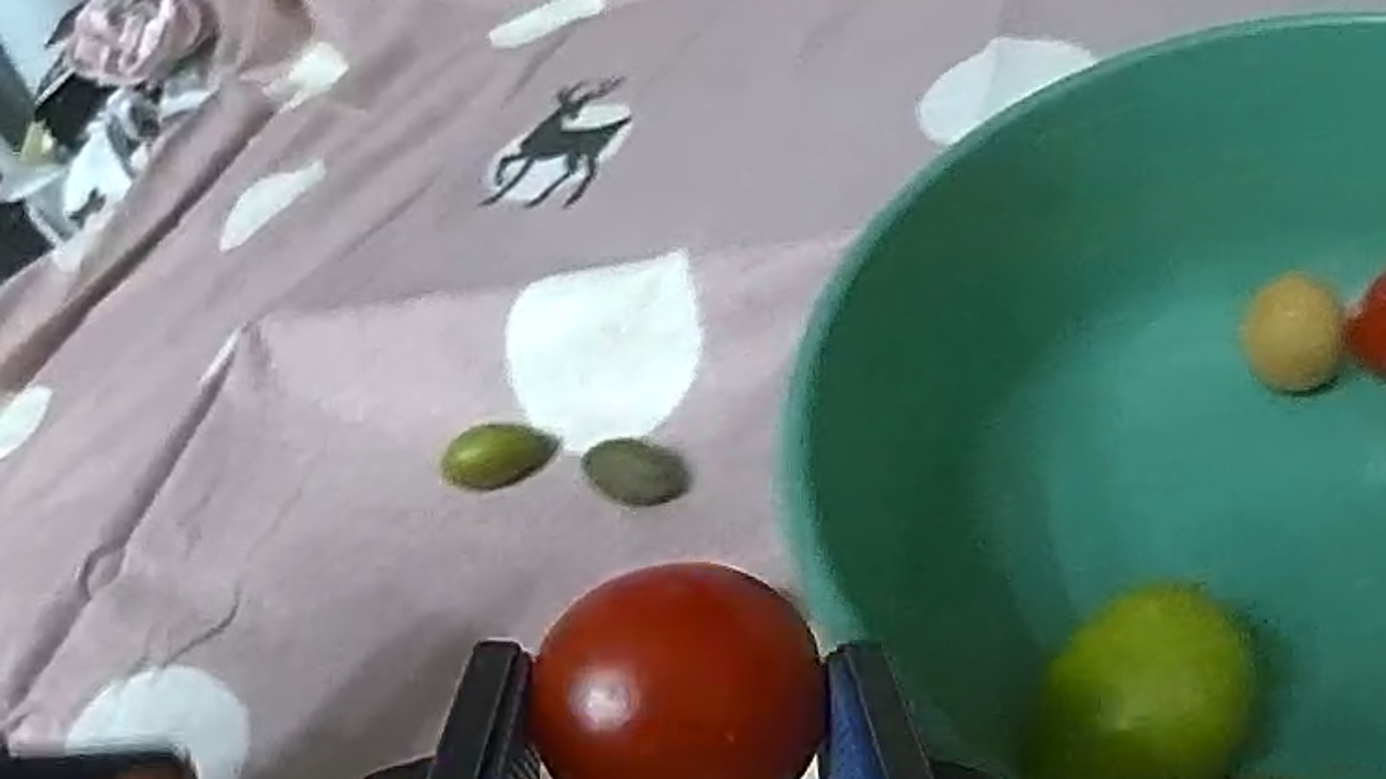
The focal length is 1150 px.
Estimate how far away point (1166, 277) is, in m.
0.265
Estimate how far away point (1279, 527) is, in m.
0.226
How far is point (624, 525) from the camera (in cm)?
31.2
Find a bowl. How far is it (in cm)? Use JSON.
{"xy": [872, 301], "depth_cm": 22.3}
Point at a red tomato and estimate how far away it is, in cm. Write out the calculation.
Location: (680, 722)
Edge pixels: (531, 698), (826, 698)
Size in pixels = 826 - 531 = 295 px
Real size: about 3.0 cm
Distance = focal length * real size / size in pixels = 1150 * 3.0 / 295 = 11.7 cm
